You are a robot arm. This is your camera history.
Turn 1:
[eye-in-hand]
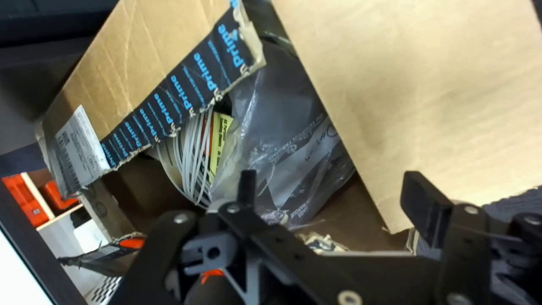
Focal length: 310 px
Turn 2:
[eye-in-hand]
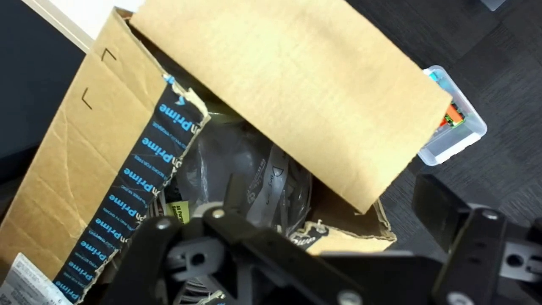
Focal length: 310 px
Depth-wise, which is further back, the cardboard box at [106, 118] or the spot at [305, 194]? The spot at [305, 194].
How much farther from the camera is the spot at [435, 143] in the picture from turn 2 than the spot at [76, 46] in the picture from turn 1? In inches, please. 39.0 inches.
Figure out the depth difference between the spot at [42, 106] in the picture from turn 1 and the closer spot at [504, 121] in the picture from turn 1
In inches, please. About 8.3 inches.
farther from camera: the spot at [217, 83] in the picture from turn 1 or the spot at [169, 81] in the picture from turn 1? The spot at [169, 81] in the picture from turn 1.
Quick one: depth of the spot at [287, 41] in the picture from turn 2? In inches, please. About 9.0 inches.
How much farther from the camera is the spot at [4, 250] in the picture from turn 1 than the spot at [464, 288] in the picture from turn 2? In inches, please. 6.2 inches.
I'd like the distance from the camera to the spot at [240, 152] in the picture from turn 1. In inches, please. About 11.0 inches.
